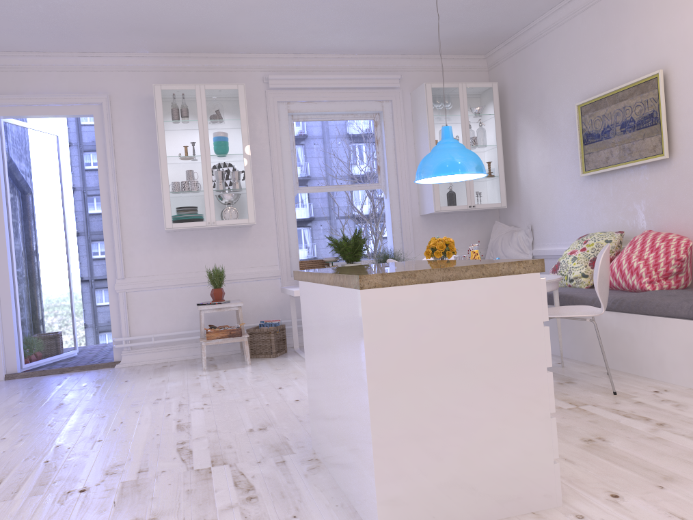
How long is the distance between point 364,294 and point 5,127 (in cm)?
526

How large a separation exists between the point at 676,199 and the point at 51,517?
4264 mm

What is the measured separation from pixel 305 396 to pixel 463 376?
212cm

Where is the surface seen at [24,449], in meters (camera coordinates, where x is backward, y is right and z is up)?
(-3.22, -1.71, -1.01)

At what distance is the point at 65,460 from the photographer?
9.78 ft

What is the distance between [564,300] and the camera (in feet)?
14.4

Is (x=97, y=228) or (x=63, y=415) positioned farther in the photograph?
(x=97, y=228)

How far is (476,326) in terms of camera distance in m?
1.98

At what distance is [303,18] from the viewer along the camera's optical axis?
518cm

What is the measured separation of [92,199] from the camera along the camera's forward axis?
8.77 m

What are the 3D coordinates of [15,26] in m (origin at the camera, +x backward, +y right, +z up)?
(-4.87, -2.67, 1.88)

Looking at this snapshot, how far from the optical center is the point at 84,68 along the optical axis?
18.5 ft

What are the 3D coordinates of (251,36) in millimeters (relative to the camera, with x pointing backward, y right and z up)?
(-5512, -861, 2034)

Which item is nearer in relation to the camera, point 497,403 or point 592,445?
point 497,403

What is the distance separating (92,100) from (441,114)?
3363 mm

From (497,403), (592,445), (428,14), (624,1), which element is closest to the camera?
(497,403)

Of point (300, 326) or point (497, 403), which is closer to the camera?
point (497, 403)

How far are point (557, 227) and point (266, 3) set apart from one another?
3.28m

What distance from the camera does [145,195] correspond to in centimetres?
578

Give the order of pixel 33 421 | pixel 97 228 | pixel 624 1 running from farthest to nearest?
pixel 97 228
pixel 624 1
pixel 33 421

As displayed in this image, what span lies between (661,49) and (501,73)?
224cm

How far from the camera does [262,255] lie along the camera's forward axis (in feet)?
19.9

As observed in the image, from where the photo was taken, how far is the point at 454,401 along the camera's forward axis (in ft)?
6.42
